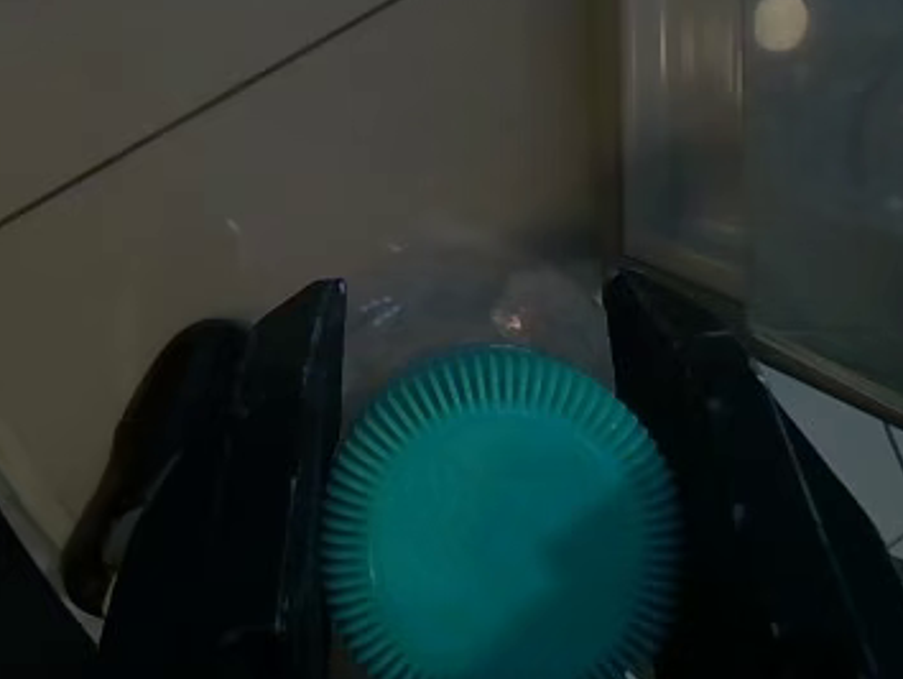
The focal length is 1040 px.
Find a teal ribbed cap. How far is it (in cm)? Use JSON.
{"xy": [498, 537], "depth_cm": 7.9}
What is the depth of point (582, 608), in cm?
7.9
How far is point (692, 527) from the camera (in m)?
0.081
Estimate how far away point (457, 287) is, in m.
0.717
